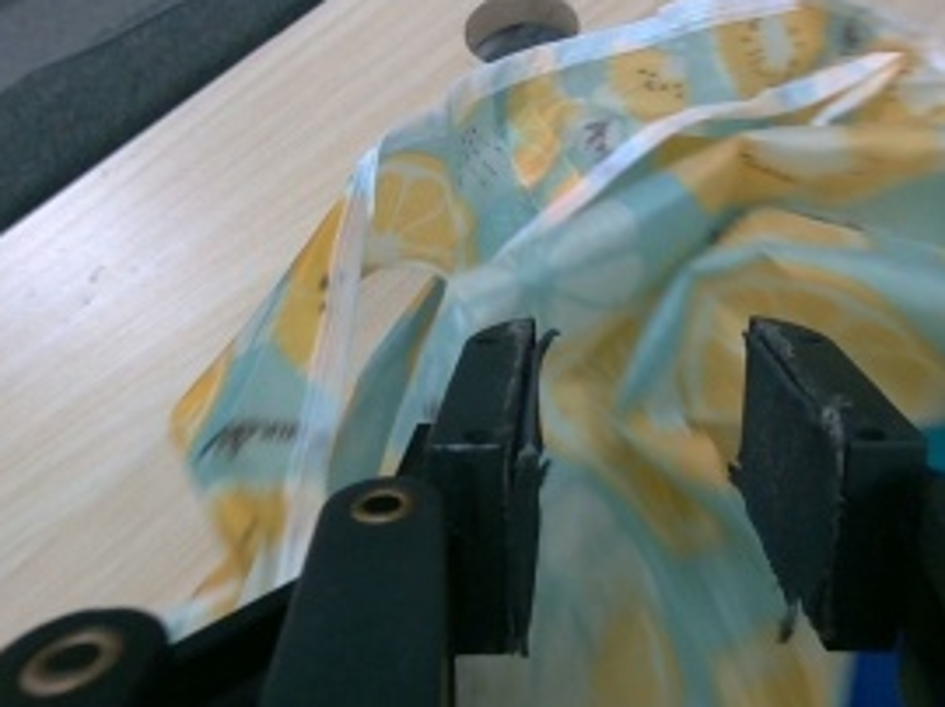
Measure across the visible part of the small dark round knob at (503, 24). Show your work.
Real span ≈ 4.7 cm
Edge pixels: (467, 37), (567, 4)
Span in pixels = √((567 − 467)² + (37 − 4)²) = 105 px
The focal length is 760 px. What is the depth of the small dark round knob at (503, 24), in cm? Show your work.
Depth = focal length × real span ÷ span in pixels = 760 × 4.7 ÷ 105 = 34.0 cm
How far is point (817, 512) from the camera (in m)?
0.074
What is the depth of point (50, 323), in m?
0.267
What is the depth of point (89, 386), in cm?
25.5
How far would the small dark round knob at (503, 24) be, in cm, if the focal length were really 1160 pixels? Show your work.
Depth = focal length × real span ÷ span in pixels = 1160 × 4.7 ÷ 105 = 51.9 cm
